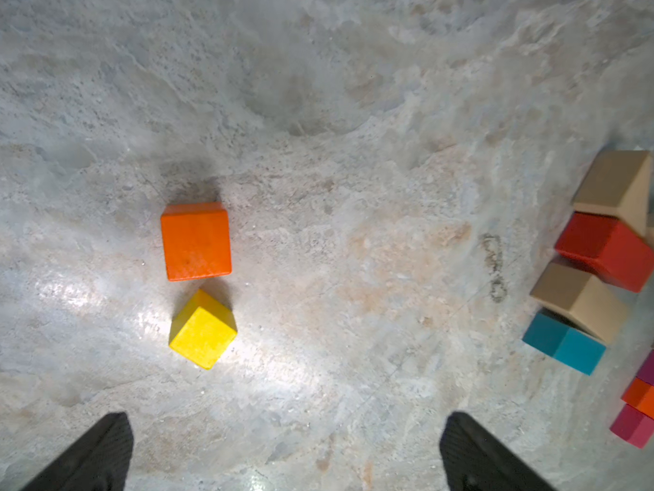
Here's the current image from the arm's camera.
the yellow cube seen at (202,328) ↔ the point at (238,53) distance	13 centimetres
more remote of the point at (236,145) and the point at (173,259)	The point at (236,145)
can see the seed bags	No
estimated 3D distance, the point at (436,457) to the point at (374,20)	30 centimetres
